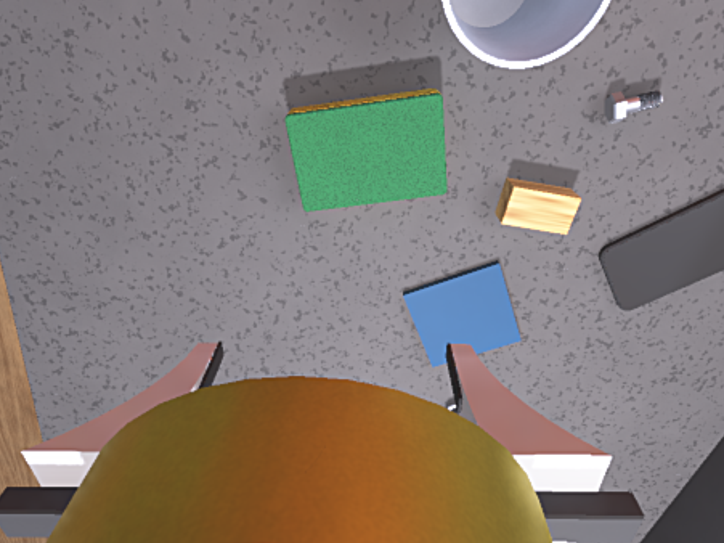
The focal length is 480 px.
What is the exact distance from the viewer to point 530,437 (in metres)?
0.095

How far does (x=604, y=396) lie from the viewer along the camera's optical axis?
50.2 centimetres

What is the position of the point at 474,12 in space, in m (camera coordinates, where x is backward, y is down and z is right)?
(-0.339, -0.175, 0.077)

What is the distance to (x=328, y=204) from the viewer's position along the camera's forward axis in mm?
376

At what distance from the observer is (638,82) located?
36.2cm

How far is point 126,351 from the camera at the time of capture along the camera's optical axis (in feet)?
1.576

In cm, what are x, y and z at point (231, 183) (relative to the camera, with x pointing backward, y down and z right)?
(-40.0, -7.0, -10.6)

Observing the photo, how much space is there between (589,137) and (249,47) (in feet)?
0.866

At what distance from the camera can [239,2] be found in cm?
34.2

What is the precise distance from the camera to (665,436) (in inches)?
20.82

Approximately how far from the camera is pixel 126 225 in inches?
16.46
